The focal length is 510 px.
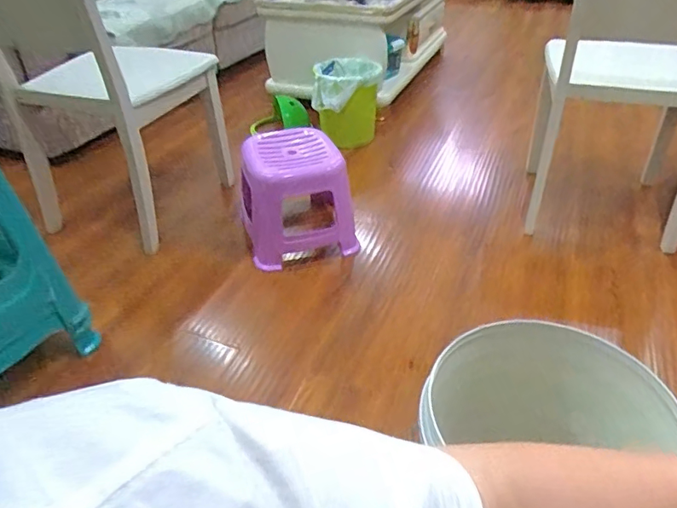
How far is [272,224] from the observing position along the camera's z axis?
1377mm

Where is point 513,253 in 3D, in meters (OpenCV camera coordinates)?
(0.465, -0.001, 1.366)

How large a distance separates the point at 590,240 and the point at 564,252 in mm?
111

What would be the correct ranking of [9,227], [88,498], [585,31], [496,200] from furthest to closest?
[496,200] → [585,31] → [9,227] → [88,498]

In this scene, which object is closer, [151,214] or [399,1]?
[151,214]

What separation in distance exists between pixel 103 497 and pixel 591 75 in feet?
4.71

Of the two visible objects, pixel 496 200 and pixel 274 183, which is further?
pixel 496 200

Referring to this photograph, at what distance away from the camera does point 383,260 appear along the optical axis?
139.4 centimetres

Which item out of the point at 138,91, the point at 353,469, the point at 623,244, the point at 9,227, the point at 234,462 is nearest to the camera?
the point at 234,462

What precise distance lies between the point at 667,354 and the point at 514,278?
14.24 inches

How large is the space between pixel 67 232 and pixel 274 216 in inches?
34.93

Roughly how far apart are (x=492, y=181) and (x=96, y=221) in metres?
1.34

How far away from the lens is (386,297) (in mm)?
1261

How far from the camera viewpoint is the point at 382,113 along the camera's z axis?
2340 mm

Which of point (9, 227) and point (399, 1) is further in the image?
point (399, 1)

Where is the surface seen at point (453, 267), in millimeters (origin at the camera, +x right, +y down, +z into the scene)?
(305, 35, 1370)

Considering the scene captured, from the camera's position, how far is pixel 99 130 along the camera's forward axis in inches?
89.74

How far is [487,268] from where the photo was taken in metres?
1.35

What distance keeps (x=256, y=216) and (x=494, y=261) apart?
25.45 inches

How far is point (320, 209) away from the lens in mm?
1323

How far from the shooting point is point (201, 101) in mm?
1540

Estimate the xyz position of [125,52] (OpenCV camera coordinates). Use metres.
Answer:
(-0.832, -0.789, 2.013)

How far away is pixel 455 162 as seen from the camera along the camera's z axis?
182.7cm
